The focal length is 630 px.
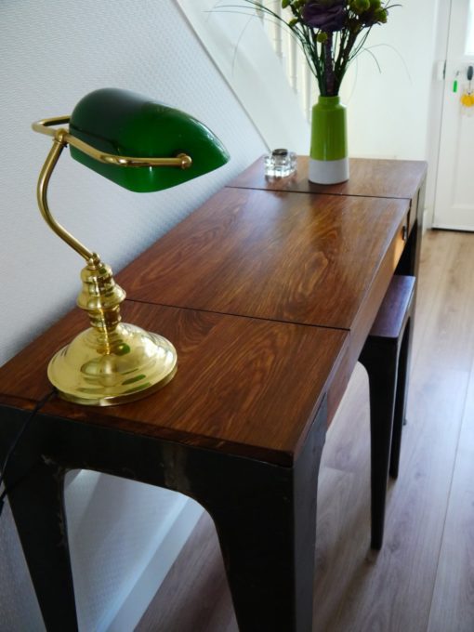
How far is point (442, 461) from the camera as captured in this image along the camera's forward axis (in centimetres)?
183

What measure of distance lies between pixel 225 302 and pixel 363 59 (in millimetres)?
2556

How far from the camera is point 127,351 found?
82cm

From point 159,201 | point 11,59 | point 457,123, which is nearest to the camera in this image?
point 11,59

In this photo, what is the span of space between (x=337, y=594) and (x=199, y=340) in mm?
862

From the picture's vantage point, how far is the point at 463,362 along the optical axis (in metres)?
2.29

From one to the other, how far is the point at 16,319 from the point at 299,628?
622 mm

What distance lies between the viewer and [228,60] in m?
1.62

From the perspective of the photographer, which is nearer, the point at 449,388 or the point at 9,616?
the point at 9,616

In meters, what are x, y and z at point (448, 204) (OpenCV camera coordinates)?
(1.15, -0.61, 3.40)

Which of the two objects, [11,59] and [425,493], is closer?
[11,59]

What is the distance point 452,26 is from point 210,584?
2.77 metres

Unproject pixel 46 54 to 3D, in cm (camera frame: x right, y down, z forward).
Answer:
(-30, -41, 98)

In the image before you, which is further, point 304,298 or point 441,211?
point 441,211

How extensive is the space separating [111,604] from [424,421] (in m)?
1.12

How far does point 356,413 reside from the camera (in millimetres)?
2055

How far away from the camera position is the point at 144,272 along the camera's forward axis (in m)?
1.16

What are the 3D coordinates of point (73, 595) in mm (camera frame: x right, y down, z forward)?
(-270, 462, 1036)

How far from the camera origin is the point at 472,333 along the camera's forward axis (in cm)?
246

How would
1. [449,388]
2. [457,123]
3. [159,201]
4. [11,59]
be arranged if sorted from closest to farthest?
[11,59], [159,201], [449,388], [457,123]

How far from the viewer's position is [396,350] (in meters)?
1.30

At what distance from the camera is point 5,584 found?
103cm

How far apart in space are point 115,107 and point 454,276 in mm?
2497
